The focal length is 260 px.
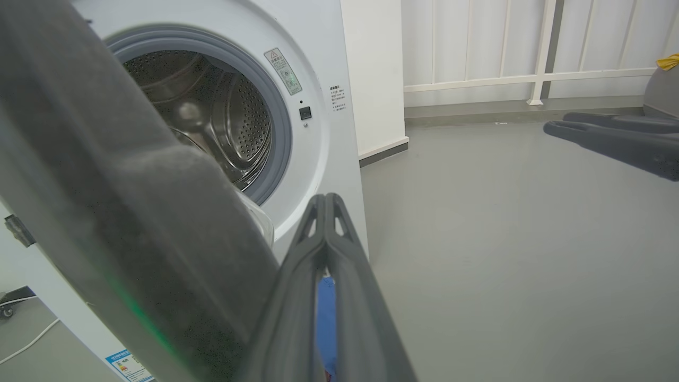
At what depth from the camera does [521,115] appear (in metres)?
1.546

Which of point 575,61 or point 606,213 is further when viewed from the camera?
point 575,61

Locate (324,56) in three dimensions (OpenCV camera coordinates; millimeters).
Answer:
(-24, -223, 453)

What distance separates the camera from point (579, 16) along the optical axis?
4.522 feet

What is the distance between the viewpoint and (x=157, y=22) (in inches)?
13.66

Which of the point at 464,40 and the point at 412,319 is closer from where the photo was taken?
the point at 412,319

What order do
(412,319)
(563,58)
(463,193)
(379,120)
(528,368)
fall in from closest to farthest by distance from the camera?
(528,368), (412,319), (463,193), (379,120), (563,58)

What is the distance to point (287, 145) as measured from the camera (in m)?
0.501

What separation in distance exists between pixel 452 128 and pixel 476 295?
123.3 cm

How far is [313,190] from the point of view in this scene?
542 mm

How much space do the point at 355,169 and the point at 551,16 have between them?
5.573ft

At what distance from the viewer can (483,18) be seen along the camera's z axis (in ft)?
5.093

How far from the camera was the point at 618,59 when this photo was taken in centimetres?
140.6

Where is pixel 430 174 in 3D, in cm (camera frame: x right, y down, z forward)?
(41.7, -4.2, 117.5)

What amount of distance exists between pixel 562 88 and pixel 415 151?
107.0 cm

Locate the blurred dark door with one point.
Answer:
(132, 222)

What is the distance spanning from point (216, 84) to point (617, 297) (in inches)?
44.80

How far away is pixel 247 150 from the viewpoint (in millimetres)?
840
